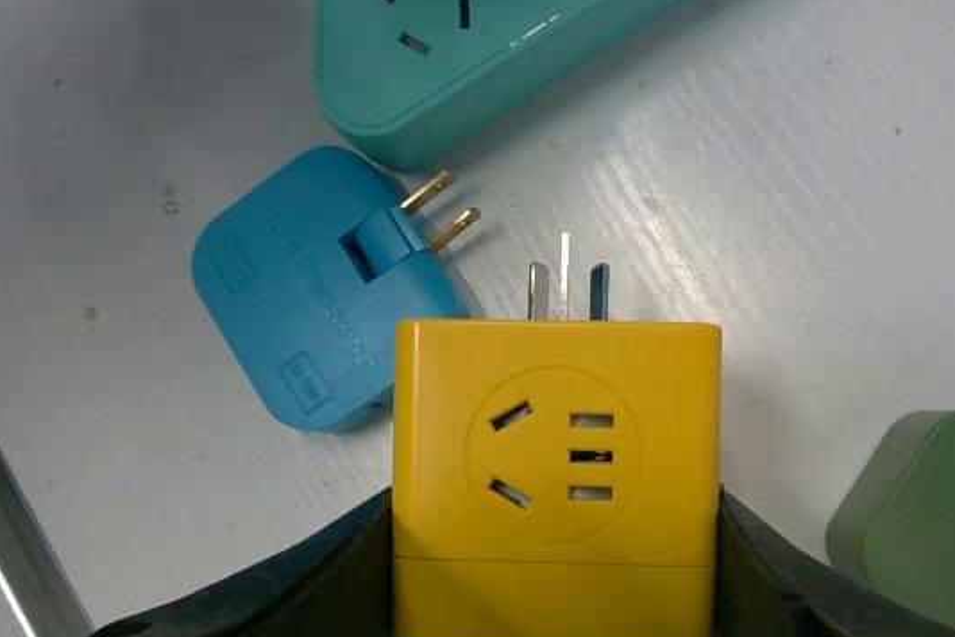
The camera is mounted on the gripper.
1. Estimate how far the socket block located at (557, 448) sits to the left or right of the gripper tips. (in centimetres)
0.1 centimeters right
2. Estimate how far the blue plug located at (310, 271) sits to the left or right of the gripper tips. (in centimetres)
6.4 centimeters left
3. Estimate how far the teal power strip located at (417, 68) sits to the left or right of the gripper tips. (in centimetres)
3.3 centimeters left
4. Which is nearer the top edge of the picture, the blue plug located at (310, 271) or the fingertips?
the blue plug located at (310, 271)
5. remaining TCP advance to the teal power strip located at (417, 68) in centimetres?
8.4 centimeters
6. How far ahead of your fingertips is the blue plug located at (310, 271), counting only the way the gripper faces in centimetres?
6.1 centimeters
